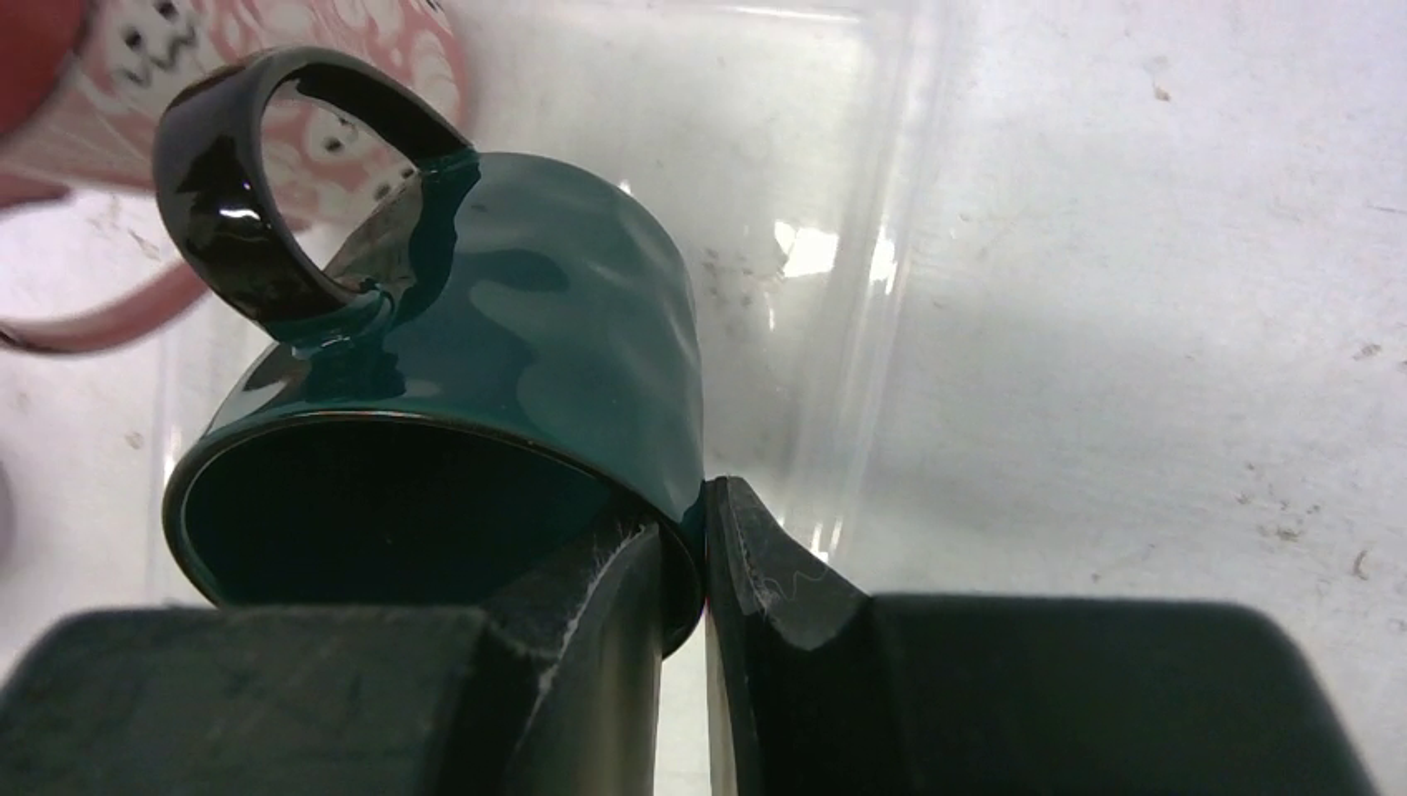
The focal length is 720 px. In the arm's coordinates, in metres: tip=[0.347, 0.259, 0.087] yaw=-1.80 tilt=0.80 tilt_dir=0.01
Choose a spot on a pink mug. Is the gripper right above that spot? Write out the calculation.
Pink mug: at (100, 57)
Spot straight below the gripper: (747, 431)
Offset right in the picture ≈ -0.097 m
Offset up in the picture ≈ 0.080 m
Picture right, in the arm's axes = (cos(yaw), sin(yaw)) = (cos(-1.80), sin(-1.80)) = (-0.227, -0.974)
Picture up, in the arm's axes = (-sin(yaw), cos(yaw)) = (0.974, -0.227)
Move = offset right × picture right + offset up × picture up = -0.097 × (-0.227, -0.974) + 0.080 × (0.974, -0.227) = (0.100, 0.076) m
Target = tip + move = (0.347, 0.259) + (0.100, 0.076) = (0.447, 0.335) m
Distance to move = √(0.100² + 0.076²) = 0.126 m
Lined up (within 0.02 m)? 0.126 ≥ 0.02, so no
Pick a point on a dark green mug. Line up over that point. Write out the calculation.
Dark green mug: at (462, 418)
Spot straight below the gripper: (747, 431)
Offset right in the picture ≈ -0.015 m
Offset up in the picture ≈ 0.020 m
Picture right, in the arm's axes = (cos(yaw), sin(yaw)) = (cos(-1.80), sin(-1.80)) = (-0.227, -0.974)
Picture up, in the arm's axes = (-sin(yaw), cos(yaw)) = (0.974, -0.227)
Move = offset right × picture right + offset up × picture up = -0.015 × (-0.227, -0.974) + 0.020 × (0.974, -0.227) = (0.023, 0.010) m
Target = tip + move = (0.347, 0.259) + (0.023, 0.010) = (0.370, 0.269) m
Distance to move = √(0.023² + 0.010²) = 0.025 m
Lined up before moving (within 0.02 m)? 0.025 ≥ 0.02, so no
